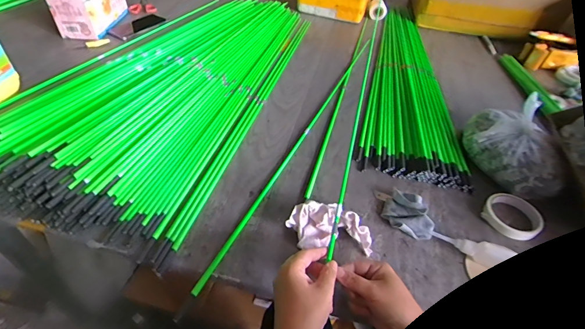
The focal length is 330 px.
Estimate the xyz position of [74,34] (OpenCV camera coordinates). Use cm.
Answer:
(-57.7, -34.6, 87.9)

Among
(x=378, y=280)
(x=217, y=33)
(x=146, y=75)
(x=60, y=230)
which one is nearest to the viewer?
(x=378, y=280)

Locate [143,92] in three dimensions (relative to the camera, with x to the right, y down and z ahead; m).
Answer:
(-0.341, -0.165, 0.761)

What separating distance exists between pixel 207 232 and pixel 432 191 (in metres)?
0.395

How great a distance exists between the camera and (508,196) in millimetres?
564

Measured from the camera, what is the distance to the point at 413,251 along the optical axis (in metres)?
0.510

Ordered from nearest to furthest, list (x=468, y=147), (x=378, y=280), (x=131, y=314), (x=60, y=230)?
(x=378, y=280) → (x=60, y=230) → (x=468, y=147) → (x=131, y=314)

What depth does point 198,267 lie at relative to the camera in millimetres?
470

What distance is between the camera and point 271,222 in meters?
0.534

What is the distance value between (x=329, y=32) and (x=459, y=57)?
1.250ft

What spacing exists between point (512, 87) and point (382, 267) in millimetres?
673

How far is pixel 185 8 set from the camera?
3.809ft

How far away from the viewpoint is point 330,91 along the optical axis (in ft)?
2.545

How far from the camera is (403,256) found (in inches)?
19.79

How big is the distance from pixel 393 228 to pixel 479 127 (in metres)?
0.282

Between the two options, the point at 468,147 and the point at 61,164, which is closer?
the point at 61,164

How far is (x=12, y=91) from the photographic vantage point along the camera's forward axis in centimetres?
68.6

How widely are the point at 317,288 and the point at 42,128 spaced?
0.596 metres

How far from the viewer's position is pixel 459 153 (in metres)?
0.633

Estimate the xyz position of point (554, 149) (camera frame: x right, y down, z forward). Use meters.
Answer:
(0.456, -0.027, 0.577)

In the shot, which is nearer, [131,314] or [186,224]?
[186,224]

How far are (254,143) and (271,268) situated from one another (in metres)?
0.274
